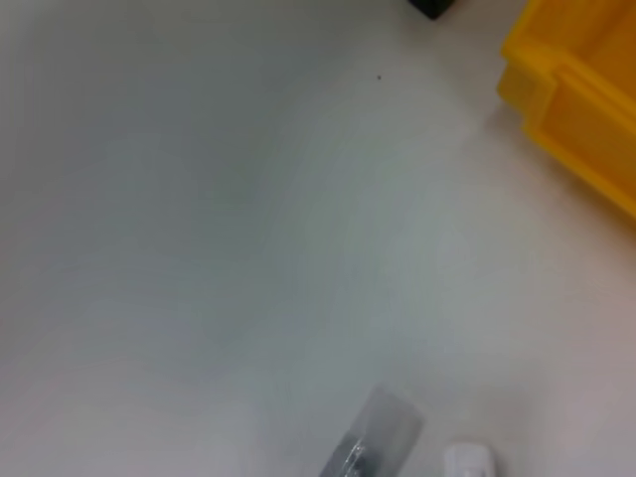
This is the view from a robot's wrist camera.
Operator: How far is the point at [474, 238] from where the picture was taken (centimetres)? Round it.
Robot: 20
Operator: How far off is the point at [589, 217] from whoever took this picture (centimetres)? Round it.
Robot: 20
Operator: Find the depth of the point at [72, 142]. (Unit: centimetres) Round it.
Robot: 22
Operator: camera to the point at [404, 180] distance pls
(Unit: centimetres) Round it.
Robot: 21
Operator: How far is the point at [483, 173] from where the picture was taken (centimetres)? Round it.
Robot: 21
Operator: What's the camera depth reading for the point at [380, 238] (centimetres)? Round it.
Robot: 21
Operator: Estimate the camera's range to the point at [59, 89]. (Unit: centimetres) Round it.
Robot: 23
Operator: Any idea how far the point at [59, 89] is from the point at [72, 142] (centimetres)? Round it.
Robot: 2
